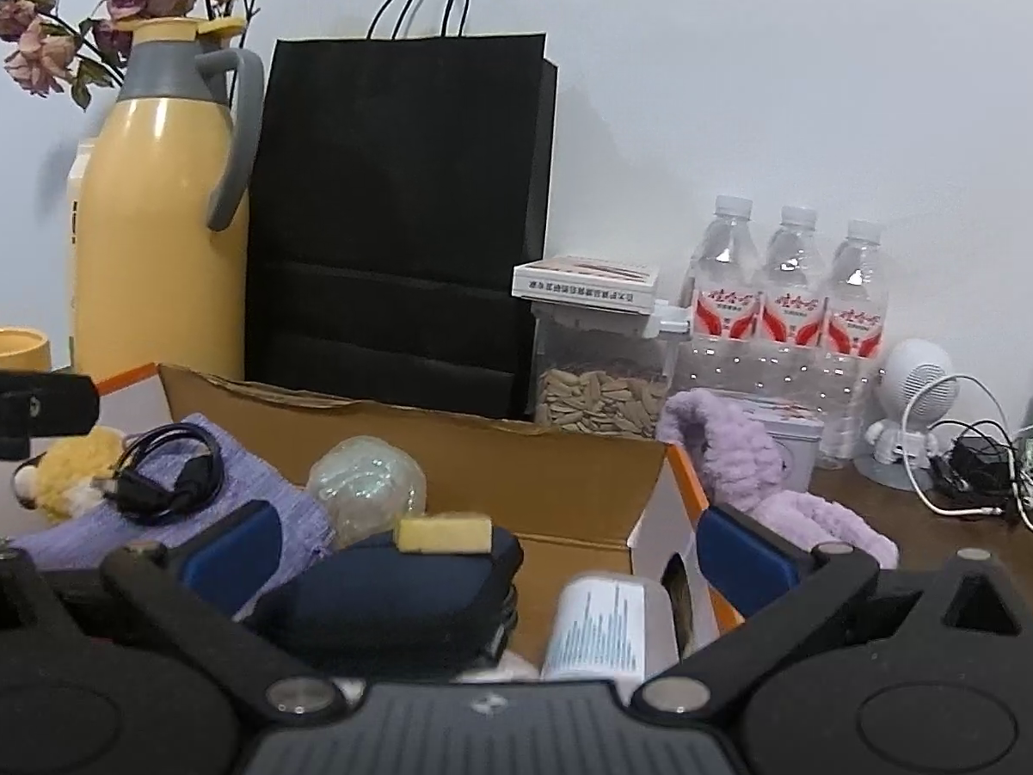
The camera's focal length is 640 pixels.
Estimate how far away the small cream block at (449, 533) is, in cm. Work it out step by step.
Real size ≈ 3.2 cm
Endpoints: (394, 533), (491, 533)
Size in pixels = 491 - 394 = 97 px
Depth = focal length × real size / size in pixels = 640 × 3.2 / 97 = 21.1 cm
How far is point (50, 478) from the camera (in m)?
0.232
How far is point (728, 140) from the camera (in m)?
0.533
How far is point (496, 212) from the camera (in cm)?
47.5
